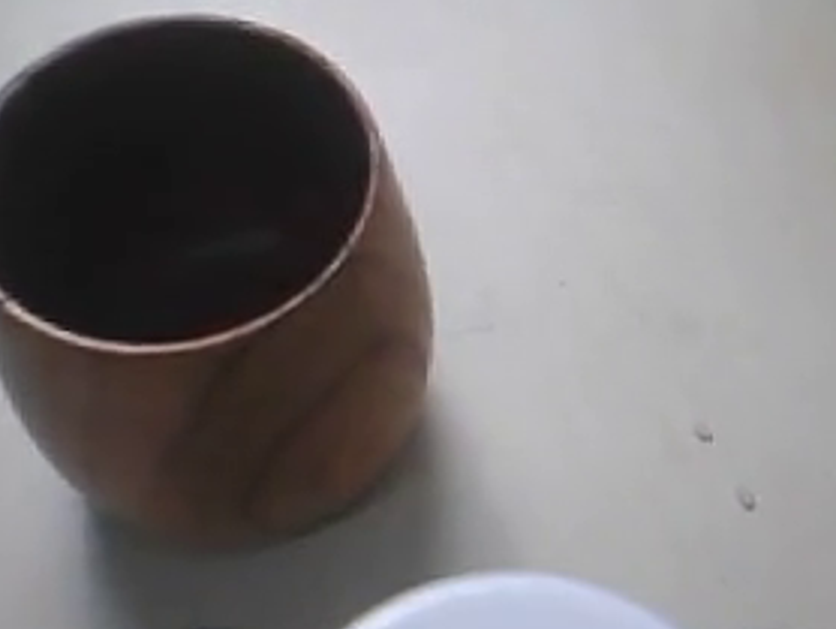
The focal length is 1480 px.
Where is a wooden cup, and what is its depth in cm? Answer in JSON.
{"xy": [187, 245], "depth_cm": 27.3}
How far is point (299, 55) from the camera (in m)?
0.24
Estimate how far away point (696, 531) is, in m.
0.28
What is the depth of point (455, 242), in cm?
32.0
